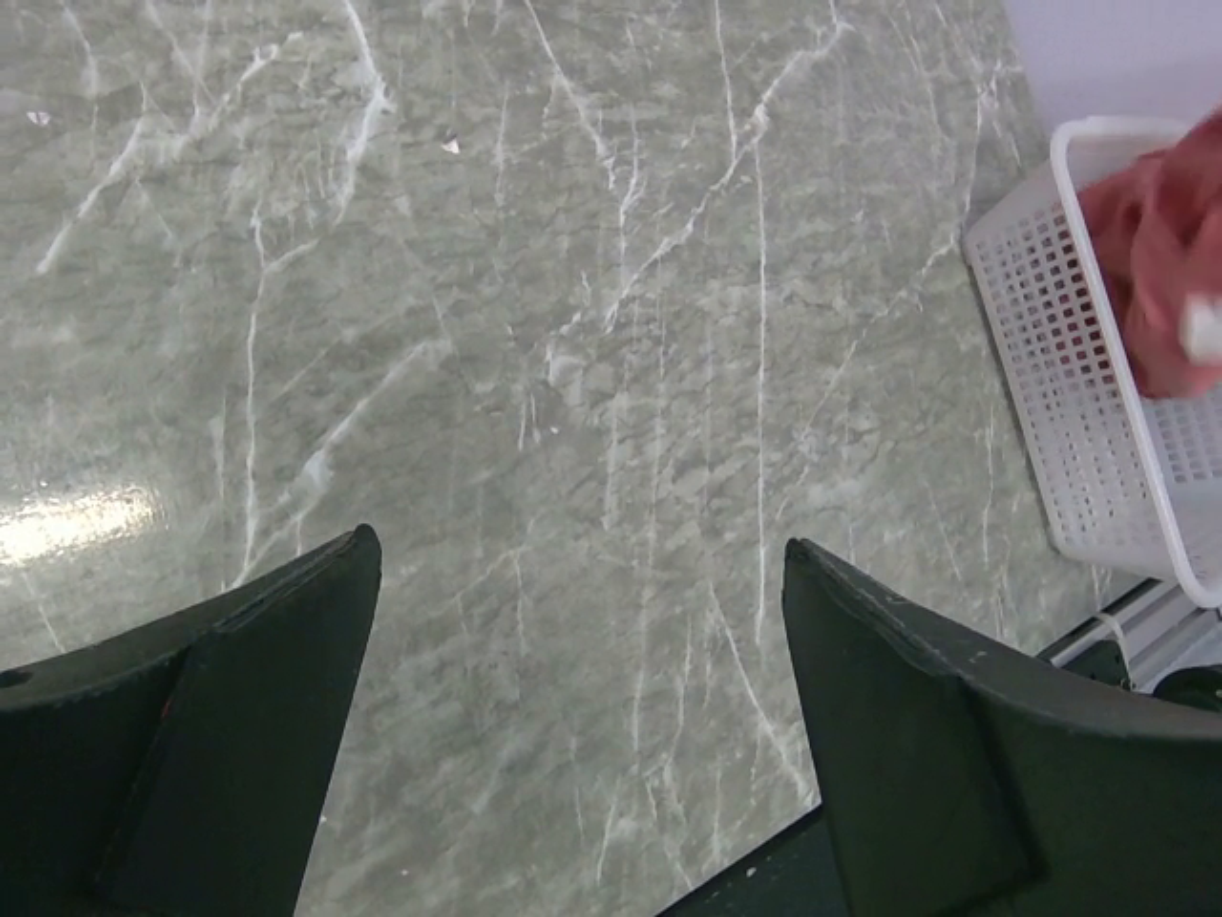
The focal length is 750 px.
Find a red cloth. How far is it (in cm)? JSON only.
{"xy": [1152, 214], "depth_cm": 49.6}
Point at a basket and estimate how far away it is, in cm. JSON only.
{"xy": [1127, 463], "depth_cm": 50.8}
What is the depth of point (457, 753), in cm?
34.4
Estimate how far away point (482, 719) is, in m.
0.35
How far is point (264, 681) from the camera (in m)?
0.10
